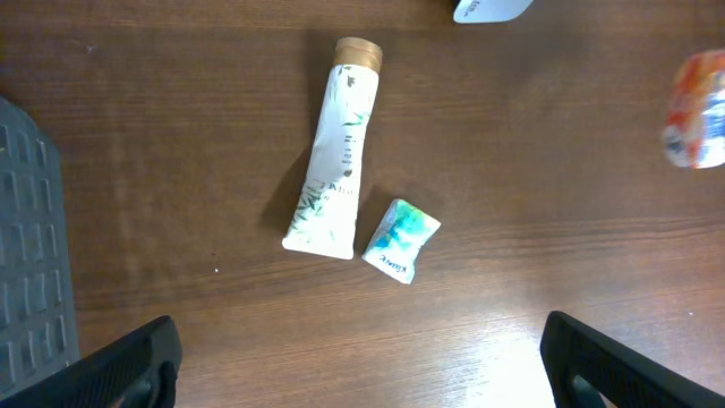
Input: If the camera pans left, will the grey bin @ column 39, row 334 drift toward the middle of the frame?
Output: yes
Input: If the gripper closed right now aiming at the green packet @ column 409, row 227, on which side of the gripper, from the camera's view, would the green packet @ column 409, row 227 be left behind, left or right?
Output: right
